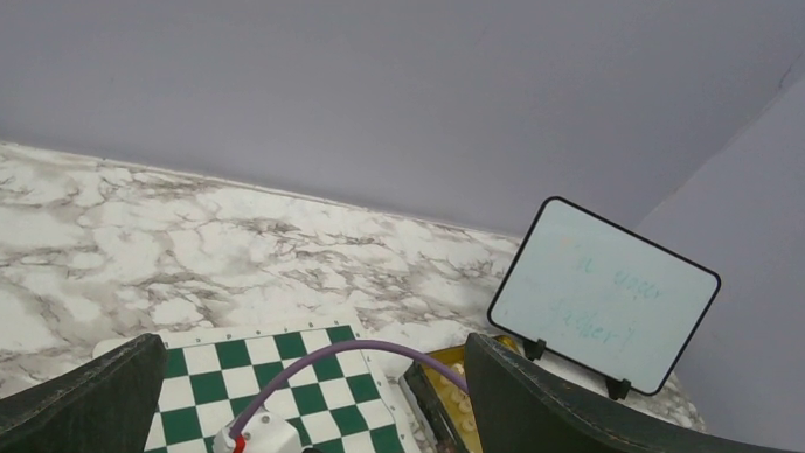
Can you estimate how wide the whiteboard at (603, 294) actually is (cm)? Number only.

20.6

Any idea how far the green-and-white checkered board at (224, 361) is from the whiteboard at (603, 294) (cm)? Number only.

55.6

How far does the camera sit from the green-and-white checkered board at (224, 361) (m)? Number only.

0.588

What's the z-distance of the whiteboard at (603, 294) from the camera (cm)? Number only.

74.9

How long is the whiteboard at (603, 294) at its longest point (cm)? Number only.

29.6

